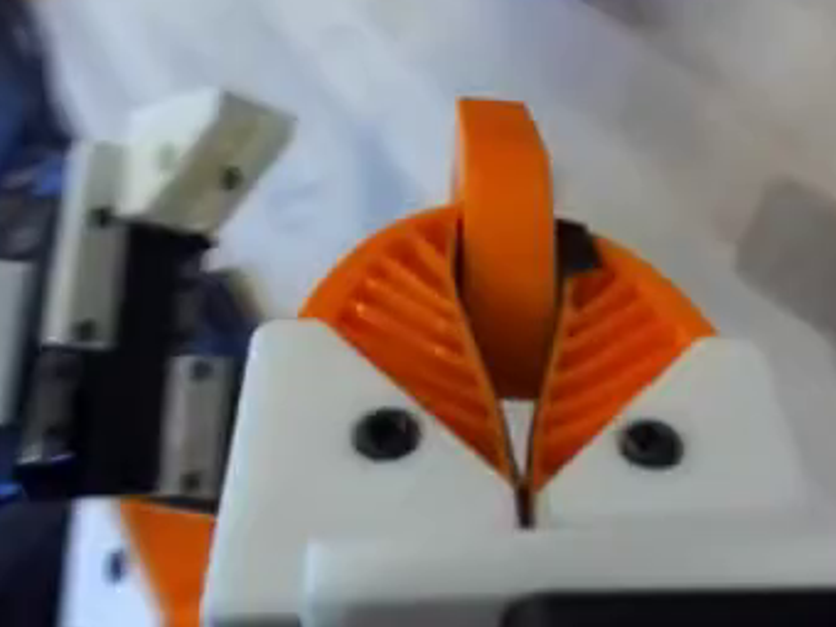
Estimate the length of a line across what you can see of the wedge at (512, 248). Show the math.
Actual size ≈ 1.9 cm
Opposite edges: (461, 251), (557, 246)
Size in pixels = √((557 - 461)² + (251 - 246)²) = 96 px
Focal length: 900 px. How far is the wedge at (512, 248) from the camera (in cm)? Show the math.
Depth = focal length · actual size / size in pixels = 900 · 1.9 / 96 = 17.8 cm
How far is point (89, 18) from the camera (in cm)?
76.1
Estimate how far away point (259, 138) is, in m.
0.308
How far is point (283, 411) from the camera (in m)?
0.140
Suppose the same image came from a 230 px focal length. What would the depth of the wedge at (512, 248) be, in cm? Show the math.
Depth = focal length · actual size / size in pixels = 230 · 1.9 / 96 = 4.6 cm
